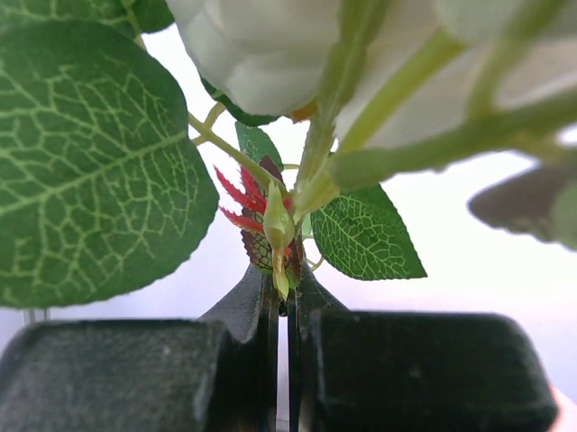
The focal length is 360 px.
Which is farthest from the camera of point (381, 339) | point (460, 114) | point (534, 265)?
point (534, 265)

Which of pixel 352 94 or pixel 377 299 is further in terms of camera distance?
pixel 377 299

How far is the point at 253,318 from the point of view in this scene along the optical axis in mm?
80

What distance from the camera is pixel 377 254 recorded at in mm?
118

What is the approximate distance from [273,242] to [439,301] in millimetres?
589

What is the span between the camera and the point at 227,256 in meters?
0.589

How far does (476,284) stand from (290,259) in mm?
591

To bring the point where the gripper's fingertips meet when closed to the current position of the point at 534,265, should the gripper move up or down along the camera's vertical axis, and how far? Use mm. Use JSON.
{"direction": "down", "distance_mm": 60}

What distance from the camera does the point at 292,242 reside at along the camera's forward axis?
11.5 centimetres

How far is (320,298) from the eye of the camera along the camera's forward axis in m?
0.095

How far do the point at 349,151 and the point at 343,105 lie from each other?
0.035ft

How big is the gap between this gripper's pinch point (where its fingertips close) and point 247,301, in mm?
57

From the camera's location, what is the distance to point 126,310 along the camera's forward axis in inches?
25.32

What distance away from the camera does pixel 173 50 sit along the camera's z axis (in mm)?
469

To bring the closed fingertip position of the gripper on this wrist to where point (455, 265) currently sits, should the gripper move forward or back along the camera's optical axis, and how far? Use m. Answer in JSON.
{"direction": "forward", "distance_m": 0.435}

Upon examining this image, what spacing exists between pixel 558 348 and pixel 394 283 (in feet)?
1.168

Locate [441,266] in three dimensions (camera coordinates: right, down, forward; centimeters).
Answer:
(25.3, 8.2, 58.6)

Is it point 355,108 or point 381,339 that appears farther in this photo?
point 355,108

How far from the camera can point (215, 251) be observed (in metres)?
0.585

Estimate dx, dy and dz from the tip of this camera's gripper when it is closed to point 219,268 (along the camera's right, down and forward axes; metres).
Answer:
(-0.115, 0.068, 0.449)

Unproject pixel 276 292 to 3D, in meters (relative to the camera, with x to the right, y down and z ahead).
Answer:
(-0.004, 0.022, 0.105)

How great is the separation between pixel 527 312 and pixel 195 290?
592 mm

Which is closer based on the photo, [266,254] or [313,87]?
[313,87]

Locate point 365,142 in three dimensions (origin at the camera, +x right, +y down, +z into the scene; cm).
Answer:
(1.7, -1.7, 8.0)

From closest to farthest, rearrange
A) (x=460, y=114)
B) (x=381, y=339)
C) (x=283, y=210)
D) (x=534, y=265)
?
(x=381, y=339) < (x=460, y=114) < (x=283, y=210) < (x=534, y=265)

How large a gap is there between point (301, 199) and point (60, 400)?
84 millimetres

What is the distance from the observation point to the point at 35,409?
1.14 inches
